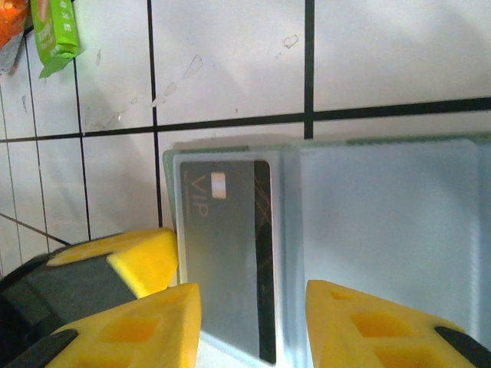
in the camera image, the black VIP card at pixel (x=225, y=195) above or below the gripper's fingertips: above
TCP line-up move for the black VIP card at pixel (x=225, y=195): 1.1 cm left, 1.0 cm up
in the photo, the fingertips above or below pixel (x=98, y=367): above
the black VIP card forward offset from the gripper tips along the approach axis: 4.8 cm
